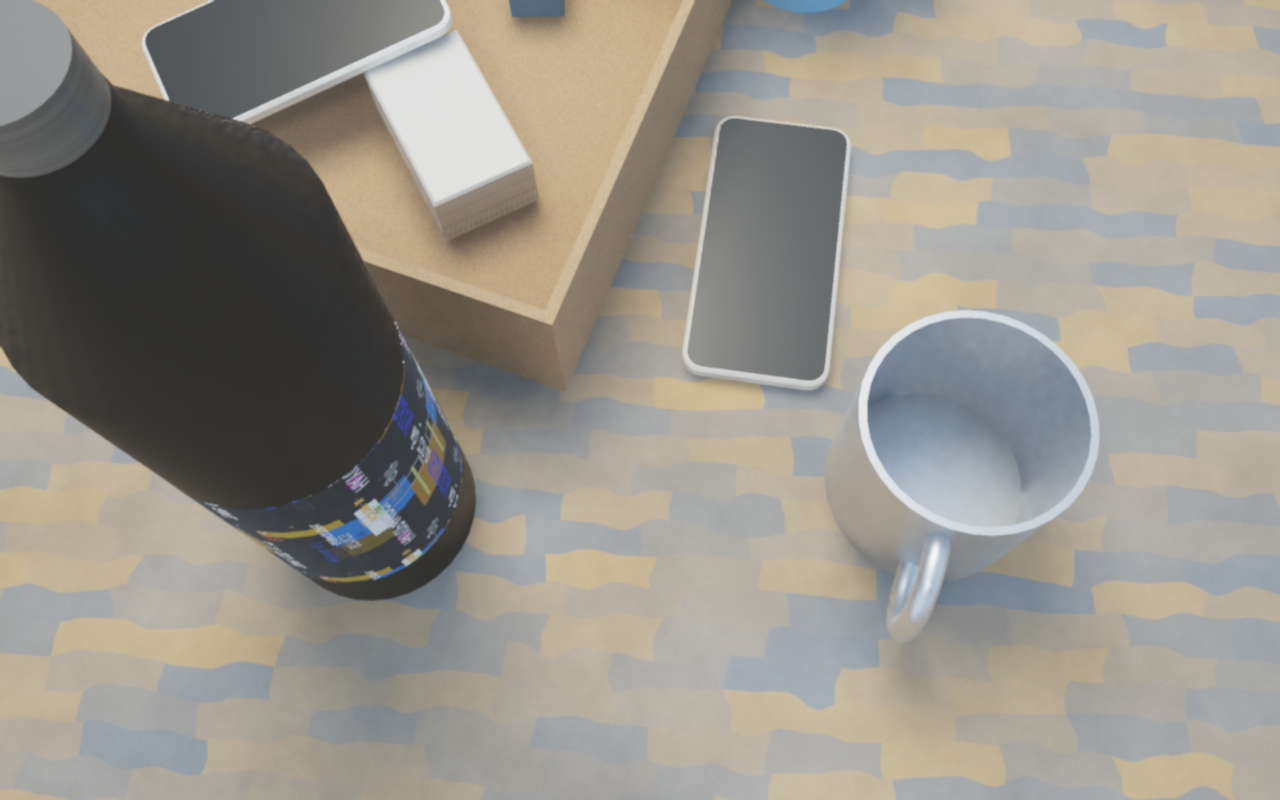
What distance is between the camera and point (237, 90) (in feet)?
1.716

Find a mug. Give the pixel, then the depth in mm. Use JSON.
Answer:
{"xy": [957, 452], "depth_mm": 496}

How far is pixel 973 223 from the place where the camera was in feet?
1.779

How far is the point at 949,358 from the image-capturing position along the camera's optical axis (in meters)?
0.467

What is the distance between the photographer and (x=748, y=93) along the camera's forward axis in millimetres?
571

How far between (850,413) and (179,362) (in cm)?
26.7

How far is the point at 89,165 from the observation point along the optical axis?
0.712 feet

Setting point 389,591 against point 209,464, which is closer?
point 209,464

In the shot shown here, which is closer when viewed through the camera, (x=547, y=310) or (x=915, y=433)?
(x=547, y=310)

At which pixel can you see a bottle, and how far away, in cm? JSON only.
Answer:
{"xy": [216, 321], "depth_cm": 25.0}

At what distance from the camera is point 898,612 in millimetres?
441

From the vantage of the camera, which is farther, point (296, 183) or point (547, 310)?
point (547, 310)

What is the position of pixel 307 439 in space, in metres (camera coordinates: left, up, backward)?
(0.092, -0.011, -0.302)

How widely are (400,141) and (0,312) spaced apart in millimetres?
284

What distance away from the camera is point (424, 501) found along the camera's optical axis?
1.340 ft

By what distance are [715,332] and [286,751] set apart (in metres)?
0.262

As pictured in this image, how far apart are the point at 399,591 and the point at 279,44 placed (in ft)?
0.887

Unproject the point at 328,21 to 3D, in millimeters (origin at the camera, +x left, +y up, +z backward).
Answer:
(151, 184, -530)

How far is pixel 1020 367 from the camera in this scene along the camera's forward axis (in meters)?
0.449
